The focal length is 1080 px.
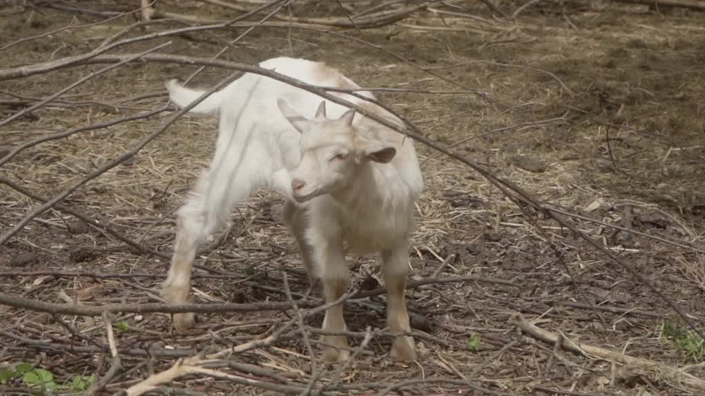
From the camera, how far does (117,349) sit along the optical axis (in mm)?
3734

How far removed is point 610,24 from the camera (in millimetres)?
8944

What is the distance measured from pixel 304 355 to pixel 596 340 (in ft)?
3.87

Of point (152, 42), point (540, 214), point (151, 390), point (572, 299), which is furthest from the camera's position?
point (152, 42)

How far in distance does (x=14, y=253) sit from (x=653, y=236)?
284cm

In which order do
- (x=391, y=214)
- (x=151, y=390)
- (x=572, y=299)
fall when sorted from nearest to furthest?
1. (x=151, y=390)
2. (x=391, y=214)
3. (x=572, y=299)

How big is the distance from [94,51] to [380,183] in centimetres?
109

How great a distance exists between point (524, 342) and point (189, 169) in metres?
2.48

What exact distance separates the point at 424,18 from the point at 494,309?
488 centimetres

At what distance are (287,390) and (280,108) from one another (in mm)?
1119

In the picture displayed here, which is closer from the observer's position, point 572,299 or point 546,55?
point 572,299

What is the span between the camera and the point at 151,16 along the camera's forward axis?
24.8 feet

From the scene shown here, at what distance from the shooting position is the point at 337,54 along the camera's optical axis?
7.89m

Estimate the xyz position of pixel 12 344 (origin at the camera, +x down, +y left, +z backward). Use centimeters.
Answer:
(52, 119, -381)

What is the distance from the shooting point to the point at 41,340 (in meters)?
3.85

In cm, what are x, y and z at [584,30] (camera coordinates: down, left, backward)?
(-137, -189, -874)

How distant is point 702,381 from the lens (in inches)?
154

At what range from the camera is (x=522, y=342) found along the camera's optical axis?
4.16 metres

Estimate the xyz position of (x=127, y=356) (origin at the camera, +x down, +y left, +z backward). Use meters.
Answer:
(0.55, 0.77, -3.74)

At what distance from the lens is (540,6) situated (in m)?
9.43

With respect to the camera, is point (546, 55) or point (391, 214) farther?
point (546, 55)

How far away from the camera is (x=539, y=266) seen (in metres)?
4.87
